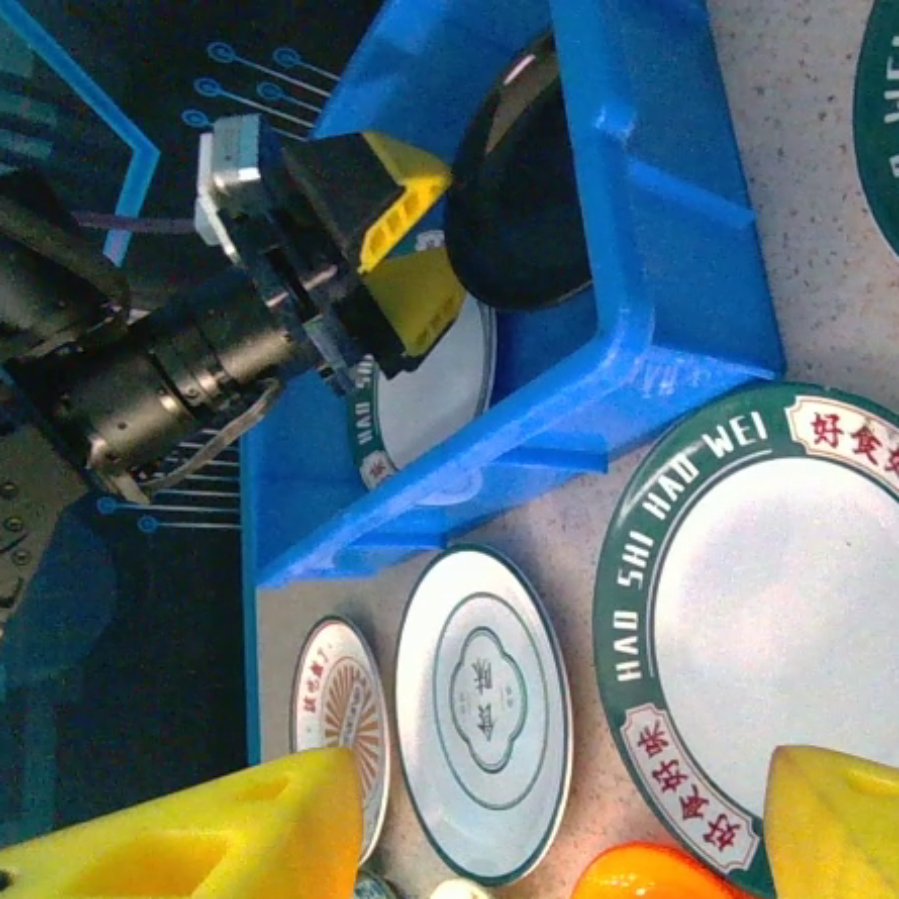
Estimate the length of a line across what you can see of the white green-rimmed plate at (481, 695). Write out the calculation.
Physical span: about 17.4 cm
Edges: (483, 550), (483, 883)
Span in pixels = 883 - 550 = 333 px
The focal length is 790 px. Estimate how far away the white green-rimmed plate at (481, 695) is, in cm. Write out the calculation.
Depth = focal length * physical span / span in pixels = 790 * 17.4 / 333 = 41.3 cm
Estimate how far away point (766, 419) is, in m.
0.29
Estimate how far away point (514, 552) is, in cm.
43.6
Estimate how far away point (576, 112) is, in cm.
24.8
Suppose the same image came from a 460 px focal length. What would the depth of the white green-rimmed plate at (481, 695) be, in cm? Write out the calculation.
Depth = focal length * physical span / span in pixels = 460 * 17.4 / 333 = 24.0 cm
